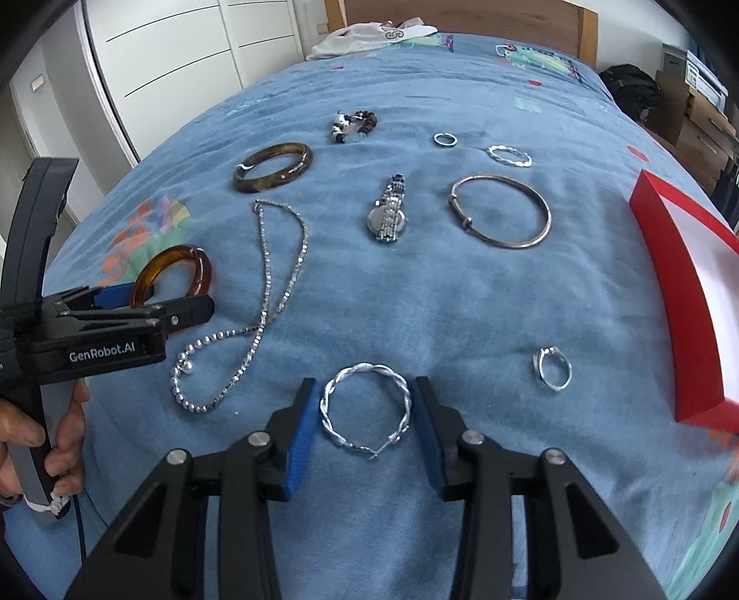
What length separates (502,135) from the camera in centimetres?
21.5

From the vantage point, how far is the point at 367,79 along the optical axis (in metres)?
0.41

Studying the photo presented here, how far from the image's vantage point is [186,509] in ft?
0.15

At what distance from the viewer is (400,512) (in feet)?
0.28

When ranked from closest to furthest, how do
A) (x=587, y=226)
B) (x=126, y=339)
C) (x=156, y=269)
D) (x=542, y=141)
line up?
(x=126, y=339) < (x=587, y=226) < (x=156, y=269) < (x=542, y=141)

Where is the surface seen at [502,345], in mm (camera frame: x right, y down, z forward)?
(59, 15, 111)

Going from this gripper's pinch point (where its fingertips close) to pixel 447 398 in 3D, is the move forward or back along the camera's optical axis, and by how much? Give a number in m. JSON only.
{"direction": "back", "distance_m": 0.025}

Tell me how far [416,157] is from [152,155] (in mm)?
609

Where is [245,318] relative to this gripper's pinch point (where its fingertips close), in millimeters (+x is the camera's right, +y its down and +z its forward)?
(-66, -32, 14)

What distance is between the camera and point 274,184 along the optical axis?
0.676 feet

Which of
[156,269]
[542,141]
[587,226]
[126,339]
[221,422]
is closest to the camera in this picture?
[126,339]

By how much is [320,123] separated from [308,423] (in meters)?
0.31

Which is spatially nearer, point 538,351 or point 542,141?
point 538,351

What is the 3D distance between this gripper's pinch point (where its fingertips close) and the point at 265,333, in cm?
5.7

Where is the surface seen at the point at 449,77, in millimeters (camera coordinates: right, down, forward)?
(165, -460, 399)

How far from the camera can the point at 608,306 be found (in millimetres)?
108

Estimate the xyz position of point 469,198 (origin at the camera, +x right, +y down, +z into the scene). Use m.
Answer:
(0.067, -0.072, 0.165)

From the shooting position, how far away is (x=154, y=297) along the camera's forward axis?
0.549ft

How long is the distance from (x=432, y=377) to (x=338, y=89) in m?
0.49

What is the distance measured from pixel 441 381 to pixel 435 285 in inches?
1.88

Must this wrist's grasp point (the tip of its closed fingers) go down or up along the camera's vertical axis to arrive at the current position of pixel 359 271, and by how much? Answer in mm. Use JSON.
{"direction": "up", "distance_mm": 57}

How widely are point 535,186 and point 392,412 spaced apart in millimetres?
183

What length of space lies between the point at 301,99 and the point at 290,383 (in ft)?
1.49

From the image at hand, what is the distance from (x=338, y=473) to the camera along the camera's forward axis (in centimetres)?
9.5

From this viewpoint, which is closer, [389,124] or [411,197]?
[411,197]

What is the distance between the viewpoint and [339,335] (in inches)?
5.05

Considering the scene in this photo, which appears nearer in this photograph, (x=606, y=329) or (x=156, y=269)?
(x=606, y=329)
